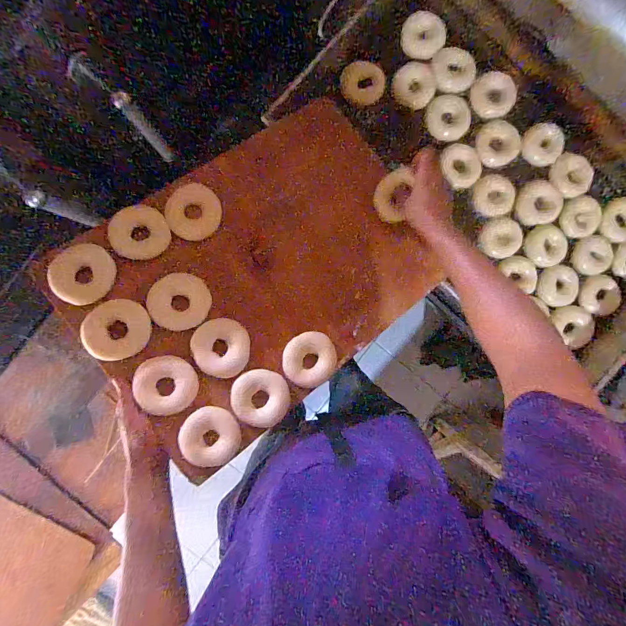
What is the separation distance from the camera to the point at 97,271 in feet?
1.894

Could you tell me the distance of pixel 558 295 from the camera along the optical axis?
827mm

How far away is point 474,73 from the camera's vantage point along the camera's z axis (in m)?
0.805

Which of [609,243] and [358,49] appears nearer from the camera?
[358,49]

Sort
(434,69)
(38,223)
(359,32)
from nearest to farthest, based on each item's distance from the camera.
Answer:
(38,223)
(359,32)
(434,69)

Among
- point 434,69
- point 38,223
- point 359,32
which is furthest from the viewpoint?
point 434,69

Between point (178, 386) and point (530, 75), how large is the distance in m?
0.972

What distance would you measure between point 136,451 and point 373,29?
2.908 ft

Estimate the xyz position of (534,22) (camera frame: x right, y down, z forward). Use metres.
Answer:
(0.455, -0.597, 0.738)

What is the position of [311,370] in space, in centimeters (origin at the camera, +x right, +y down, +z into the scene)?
(-0.2, 9.6, 59.8)

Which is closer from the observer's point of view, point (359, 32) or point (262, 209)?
point (262, 209)

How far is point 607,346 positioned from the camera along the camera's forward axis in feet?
2.575

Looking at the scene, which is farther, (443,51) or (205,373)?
(443,51)

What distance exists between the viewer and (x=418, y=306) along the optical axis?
64.7 centimetres

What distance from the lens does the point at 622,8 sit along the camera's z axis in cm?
66.5

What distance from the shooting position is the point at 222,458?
560 mm

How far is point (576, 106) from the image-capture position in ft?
2.564

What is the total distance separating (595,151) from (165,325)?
38.56 inches

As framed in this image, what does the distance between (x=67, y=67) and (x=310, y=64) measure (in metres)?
0.412

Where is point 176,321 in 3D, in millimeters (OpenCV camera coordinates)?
(-222, 13, 581)

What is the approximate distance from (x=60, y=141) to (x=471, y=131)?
784 millimetres

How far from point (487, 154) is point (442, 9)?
12.46 inches

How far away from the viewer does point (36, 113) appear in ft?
1.596
